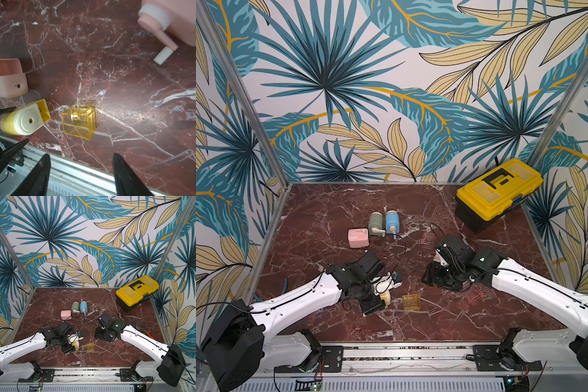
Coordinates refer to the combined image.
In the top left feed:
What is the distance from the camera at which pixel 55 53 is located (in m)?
0.21

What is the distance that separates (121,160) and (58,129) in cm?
20.9

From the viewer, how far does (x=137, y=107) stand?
19.6cm

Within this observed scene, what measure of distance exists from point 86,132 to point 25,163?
0.27 metres

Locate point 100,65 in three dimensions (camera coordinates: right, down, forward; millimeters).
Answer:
(3, -52, 192)

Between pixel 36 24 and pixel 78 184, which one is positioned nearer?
pixel 36 24

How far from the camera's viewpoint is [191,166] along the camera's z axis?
0.20 metres

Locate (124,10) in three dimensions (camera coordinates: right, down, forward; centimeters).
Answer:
(3.7, -11.6, 16.3)

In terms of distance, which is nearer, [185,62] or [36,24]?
[185,62]

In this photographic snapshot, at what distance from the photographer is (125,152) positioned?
0.741 ft

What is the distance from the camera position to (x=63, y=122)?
0.819 feet

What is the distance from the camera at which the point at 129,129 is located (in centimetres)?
21.1

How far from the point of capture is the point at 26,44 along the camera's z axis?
22.0 cm

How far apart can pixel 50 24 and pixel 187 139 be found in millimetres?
290

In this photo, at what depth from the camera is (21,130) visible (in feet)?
0.57

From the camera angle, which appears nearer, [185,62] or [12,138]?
[185,62]

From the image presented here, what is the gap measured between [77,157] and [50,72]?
0.650 ft
